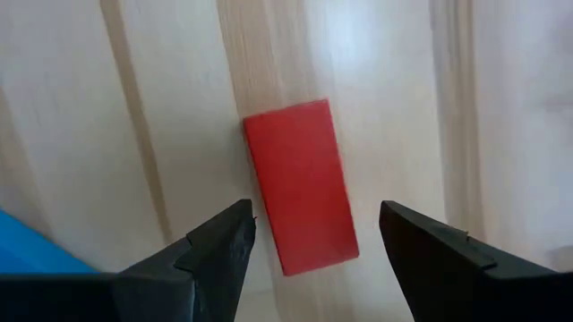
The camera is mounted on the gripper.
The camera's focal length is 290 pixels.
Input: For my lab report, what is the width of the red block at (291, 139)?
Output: 0.03 m
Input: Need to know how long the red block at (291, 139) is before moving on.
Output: 0.06 m
